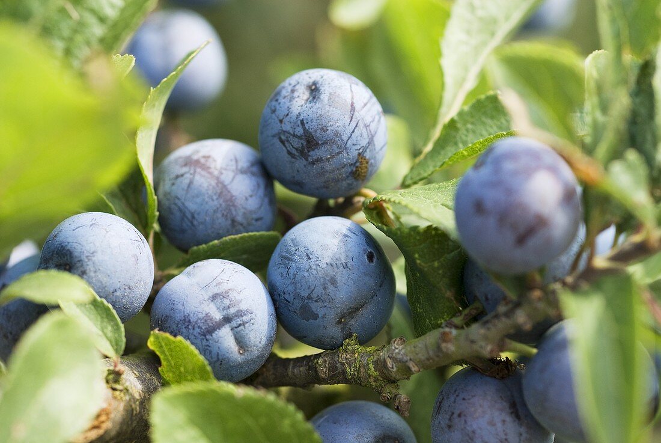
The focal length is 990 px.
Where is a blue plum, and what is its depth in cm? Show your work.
Pixel: (517, 207)
Endpoints: (498, 271), (536, 142)
Apparent size = √((536 − 498)² + (271 − 142)²) = 134 px
Physical size ≈ 1.3 cm
Depth = focal length × physical size ÷ apparent size = 990 × 1.3 ÷ 134 = 9.6 cm
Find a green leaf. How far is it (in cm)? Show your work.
Pixel: (151, 131)
Endpoints: (146, 236), (191, 51)
Apparent size = √((191 − 146)² + (236 − 51)²) = 190 px
Physical size ≈ 2.3 cm
Depth = focal length × physical size ÷ apparent size = 990 × 2.3 ÷ 190 = 12.0 cm
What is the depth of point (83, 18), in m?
0.115
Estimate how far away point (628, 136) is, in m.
0.097
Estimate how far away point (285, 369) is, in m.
0.122
